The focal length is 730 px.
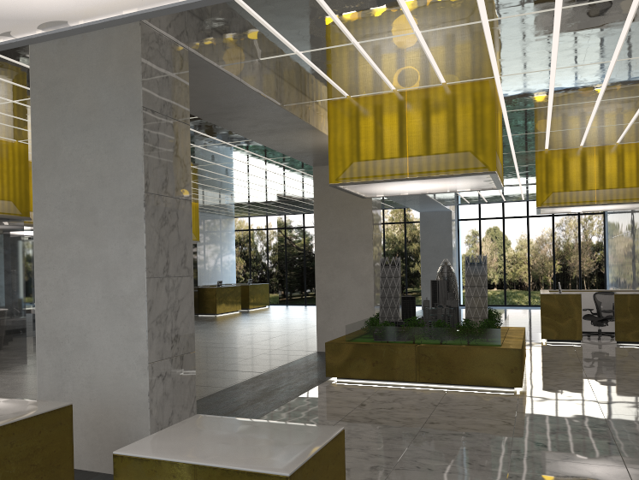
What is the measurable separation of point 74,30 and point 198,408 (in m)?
8.98

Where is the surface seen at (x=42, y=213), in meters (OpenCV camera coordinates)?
(-3.39, -0.36, 8.70)

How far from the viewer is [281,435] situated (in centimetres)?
575

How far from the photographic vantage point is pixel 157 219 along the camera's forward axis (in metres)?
8.66

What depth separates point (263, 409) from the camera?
1281 cm

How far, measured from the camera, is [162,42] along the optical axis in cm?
899

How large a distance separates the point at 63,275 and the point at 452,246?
119 ft

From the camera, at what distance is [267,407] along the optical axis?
1299cm

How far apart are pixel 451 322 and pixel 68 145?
11.0 m

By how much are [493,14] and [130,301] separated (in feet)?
21.7

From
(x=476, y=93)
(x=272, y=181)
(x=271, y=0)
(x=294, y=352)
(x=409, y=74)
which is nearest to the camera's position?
(x=271, y=0)

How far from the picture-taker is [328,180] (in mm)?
22044

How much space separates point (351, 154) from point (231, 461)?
11.5 meters

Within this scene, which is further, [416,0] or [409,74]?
[409,74]

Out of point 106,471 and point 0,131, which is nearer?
point 106,471

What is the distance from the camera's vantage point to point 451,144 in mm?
15414

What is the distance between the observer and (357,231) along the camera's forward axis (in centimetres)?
2180

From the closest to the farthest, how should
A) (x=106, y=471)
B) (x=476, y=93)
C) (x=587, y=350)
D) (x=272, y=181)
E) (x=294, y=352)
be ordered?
(x=106, y=471), (x=476, y=93), (x=294, y=352), (x=587, y=350), (x=272, y=181)

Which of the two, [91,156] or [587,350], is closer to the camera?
[91,156]

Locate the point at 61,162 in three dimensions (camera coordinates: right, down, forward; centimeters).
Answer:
(-311, -98, 865)

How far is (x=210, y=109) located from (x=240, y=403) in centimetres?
538

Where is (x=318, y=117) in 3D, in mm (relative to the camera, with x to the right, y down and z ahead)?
(-53, -2592, 16295)

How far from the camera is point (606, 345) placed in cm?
2455
